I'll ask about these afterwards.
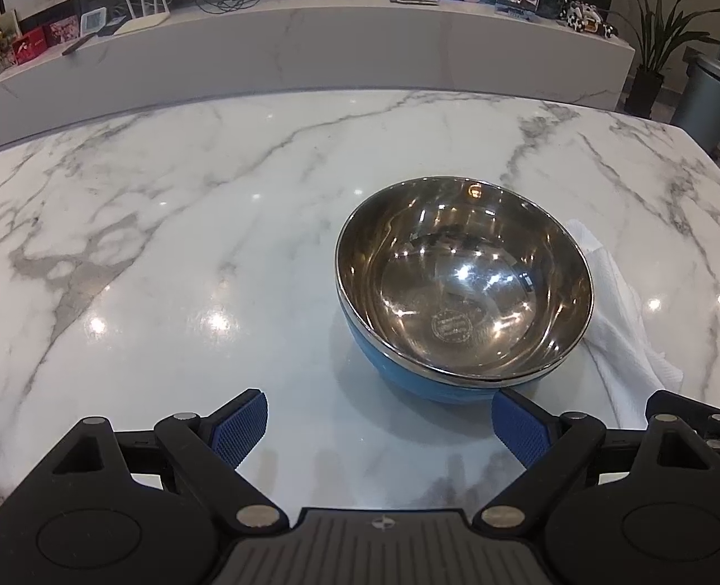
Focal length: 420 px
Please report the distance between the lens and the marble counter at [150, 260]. Roughly 293 millimetres
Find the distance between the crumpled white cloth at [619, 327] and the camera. Roughly 227 millimetres
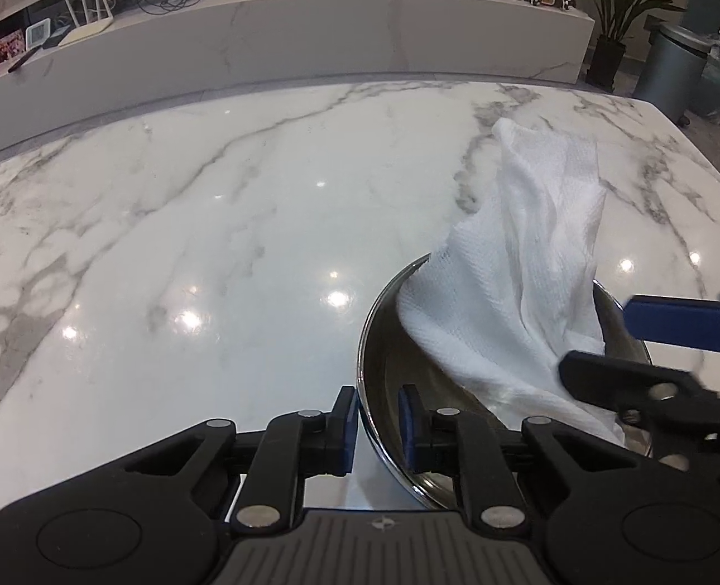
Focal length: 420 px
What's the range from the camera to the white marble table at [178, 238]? Roughly 288 millimetres
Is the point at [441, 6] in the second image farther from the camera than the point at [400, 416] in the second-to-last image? Yes
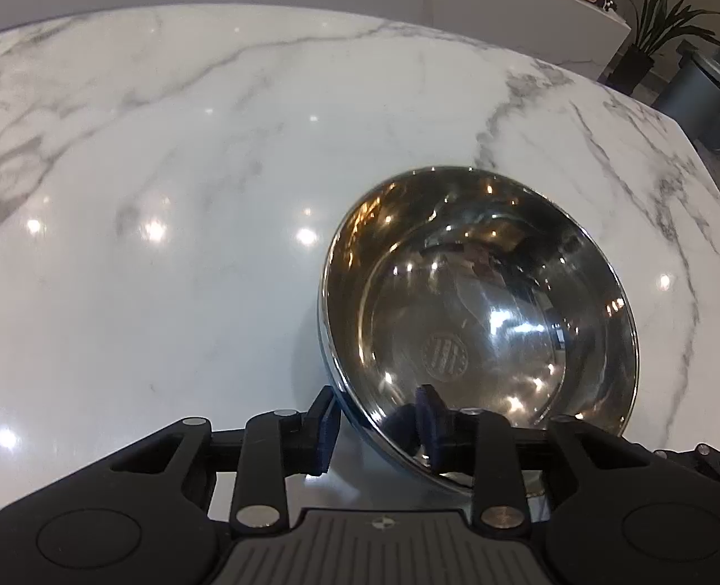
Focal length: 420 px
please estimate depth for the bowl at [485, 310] Roughly 171 millimetres
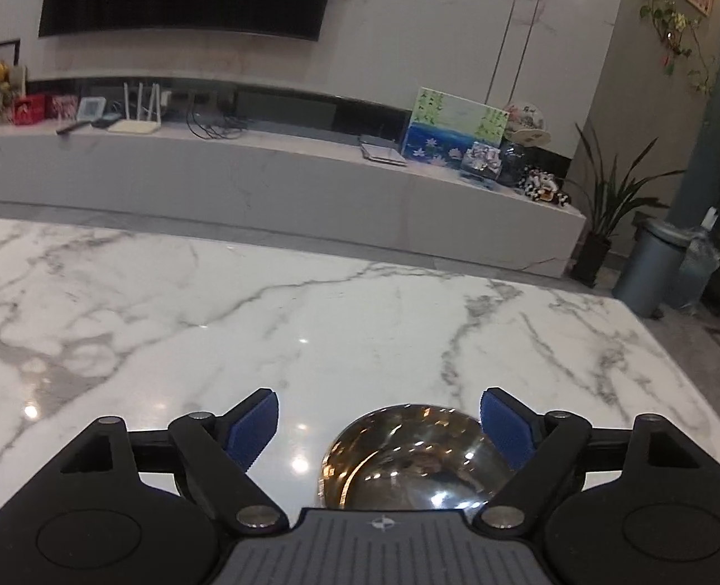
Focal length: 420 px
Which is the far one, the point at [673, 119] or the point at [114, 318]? The point at [673, 119]
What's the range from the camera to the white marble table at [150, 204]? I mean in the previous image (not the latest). Roughly 213 millimetres
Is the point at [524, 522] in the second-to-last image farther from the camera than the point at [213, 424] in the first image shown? No
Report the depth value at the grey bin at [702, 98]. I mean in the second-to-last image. Roughly 1101 millimetres
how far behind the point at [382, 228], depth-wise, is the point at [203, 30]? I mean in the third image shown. Roughly 147 millimetres
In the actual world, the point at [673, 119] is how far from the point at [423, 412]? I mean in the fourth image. Roughly 2285 millimetres
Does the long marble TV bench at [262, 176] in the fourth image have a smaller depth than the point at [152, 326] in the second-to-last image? No
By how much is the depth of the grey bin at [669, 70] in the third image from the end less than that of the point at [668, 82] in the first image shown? 274 millimetres
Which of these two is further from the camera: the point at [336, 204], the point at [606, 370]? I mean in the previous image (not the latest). The point at [336, 204]
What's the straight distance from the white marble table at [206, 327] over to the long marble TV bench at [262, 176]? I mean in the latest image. Roughly 1116 millimetres
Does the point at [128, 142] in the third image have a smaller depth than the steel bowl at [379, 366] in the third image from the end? No
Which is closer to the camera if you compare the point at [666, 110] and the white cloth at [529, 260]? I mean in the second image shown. The white cloth at [529, 260]
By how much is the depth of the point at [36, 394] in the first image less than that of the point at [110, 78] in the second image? 871 millimetres
